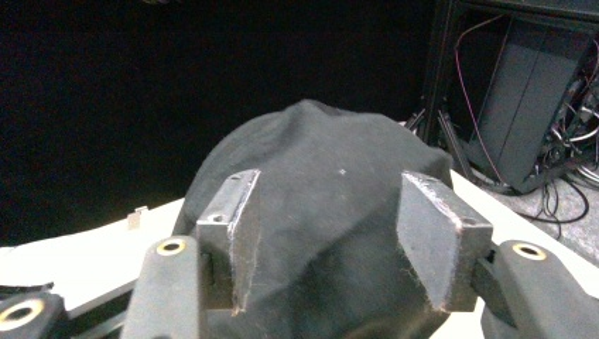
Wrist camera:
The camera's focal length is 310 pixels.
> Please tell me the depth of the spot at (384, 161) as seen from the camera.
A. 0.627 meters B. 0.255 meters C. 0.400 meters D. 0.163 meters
D.
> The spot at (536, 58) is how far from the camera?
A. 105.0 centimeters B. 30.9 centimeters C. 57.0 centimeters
A.
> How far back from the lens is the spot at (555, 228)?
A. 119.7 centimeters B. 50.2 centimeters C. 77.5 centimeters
A.
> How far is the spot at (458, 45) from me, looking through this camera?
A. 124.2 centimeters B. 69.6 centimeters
A.
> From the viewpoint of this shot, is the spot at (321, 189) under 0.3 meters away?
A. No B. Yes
B.
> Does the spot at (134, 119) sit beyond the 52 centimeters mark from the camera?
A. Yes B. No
A.
